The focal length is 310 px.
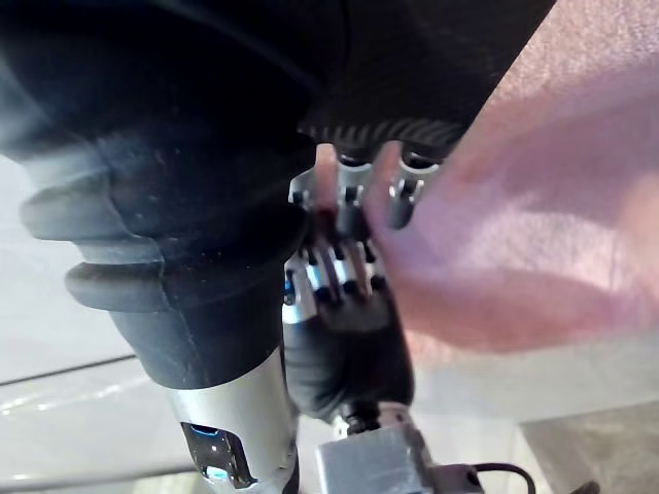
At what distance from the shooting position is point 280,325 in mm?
75

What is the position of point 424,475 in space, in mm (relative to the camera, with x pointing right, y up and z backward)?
(56, -116, -167)

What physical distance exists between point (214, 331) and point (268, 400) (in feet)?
0.096

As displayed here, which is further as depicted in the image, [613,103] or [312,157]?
[613,103]

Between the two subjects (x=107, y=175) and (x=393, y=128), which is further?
(x=393, y=128)

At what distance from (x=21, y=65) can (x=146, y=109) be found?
0.011m

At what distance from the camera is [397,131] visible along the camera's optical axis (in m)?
0.080

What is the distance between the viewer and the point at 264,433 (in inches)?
3.25

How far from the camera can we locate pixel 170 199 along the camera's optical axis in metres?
0.044

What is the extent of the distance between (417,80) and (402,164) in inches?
2.75

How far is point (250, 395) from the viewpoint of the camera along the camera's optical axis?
2.92 inches

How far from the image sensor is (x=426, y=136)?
8.6cm

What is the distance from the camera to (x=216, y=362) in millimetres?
65

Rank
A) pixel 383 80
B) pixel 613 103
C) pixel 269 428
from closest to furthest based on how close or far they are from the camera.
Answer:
pixel 383 80 → pixel 269 428 → pixel 613 103

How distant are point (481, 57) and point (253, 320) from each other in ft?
0.216

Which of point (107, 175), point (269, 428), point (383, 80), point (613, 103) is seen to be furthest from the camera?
point (613, 103)

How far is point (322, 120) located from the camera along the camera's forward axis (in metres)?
0.067

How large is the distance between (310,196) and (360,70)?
128mm

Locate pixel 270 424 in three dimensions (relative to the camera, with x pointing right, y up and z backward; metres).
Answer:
(-0.013, -0.044, -0.083)

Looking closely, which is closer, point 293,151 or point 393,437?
point 293,151

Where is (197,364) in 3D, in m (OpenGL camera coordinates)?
(-0.025, -0.022, -0.064)

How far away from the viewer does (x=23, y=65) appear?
0.029m
